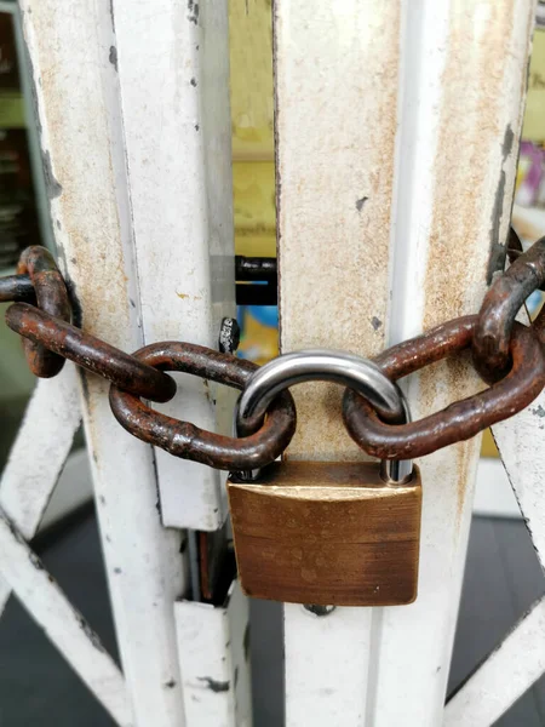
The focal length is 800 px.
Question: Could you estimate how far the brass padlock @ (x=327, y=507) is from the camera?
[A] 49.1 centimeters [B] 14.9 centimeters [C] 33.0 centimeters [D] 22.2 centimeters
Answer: [D] 22.2 centimeters

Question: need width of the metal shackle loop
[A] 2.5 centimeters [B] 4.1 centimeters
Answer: [B] 4.1 centimeters

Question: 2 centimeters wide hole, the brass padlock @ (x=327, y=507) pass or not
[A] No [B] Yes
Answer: [A] No

